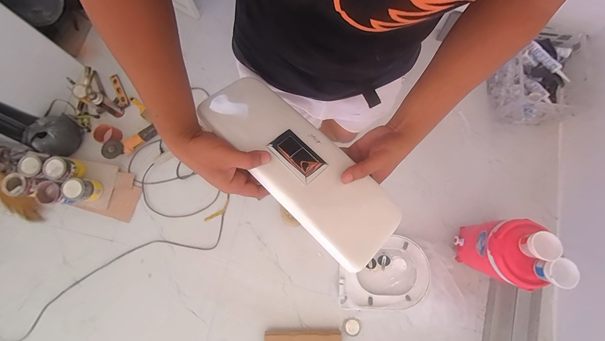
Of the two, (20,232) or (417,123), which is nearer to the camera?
(417,123)

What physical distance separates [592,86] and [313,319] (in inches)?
64.37

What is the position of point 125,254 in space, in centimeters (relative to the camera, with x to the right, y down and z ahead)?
(-86.0, 40.4, 124.9)

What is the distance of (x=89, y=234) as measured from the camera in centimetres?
124.4

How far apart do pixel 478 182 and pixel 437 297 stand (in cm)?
59.8

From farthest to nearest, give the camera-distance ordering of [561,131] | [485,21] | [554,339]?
[561,131] → [554,339] → [485,21]

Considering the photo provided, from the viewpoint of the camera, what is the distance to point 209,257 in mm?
1237

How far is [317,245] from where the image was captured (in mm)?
1262

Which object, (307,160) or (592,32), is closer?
(307,160)

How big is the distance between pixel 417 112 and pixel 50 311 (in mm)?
1684

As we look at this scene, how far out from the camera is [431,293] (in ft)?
3.80

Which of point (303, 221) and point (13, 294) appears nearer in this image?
point (303, 221)

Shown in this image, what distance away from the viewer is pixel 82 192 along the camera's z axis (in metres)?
1.17

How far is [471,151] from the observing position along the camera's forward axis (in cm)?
132.7

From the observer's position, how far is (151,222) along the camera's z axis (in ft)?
4.23

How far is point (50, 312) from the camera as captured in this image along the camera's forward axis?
45.77 inches

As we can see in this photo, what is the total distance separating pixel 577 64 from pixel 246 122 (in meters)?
1.61

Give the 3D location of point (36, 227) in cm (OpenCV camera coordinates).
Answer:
(-130.2, 27.9, 126.2)

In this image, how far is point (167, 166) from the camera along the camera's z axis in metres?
1.32

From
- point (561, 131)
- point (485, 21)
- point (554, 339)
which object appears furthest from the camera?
point (561, 131)

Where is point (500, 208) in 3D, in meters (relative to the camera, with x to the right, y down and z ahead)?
(0.933, 0.181, 1.213)

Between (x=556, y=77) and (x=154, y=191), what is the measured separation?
2.03 metres

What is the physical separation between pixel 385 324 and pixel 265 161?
1.14m
